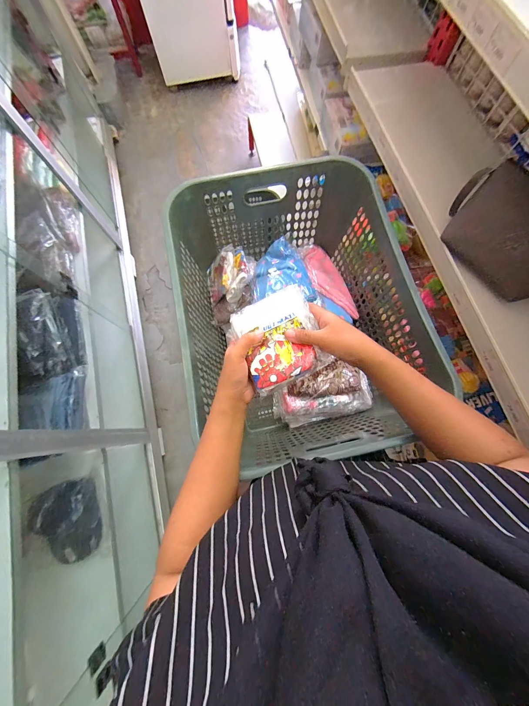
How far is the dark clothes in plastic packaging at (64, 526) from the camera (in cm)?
75.9
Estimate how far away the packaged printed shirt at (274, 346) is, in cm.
37.4
